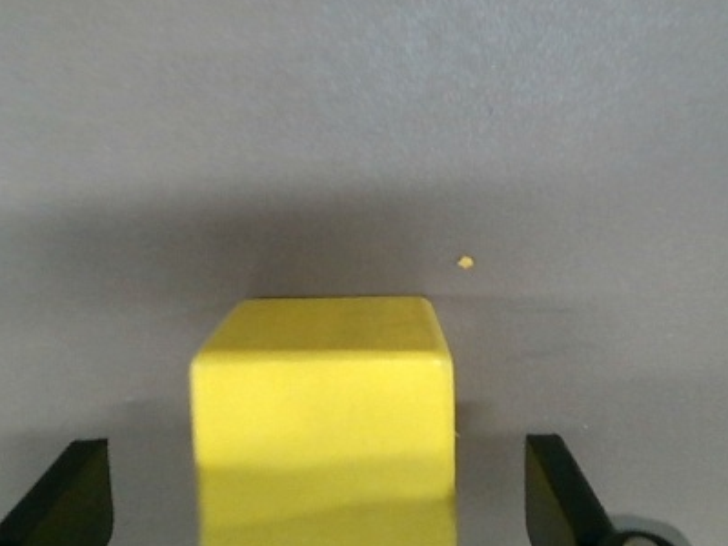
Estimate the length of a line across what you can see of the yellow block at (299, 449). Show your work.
Physical size ≈ 4.8 cm
Endpoints: (196, 452), (454, 447)
Apparent size = √((454 − 196)² + (452 − 447)²) = 258 px
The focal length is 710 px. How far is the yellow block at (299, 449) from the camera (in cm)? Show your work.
Depth = focal length × physical size / apparent size = 710 × 4.8 / 258 = 13.2 cm
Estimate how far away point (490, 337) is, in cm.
17.1
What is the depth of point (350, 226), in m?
0.170
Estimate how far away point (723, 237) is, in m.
0.169
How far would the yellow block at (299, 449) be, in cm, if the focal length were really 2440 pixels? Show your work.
Depth = focal length × physical size / apparent size = 2440 × 4.8 / 258 = 45.4 cm
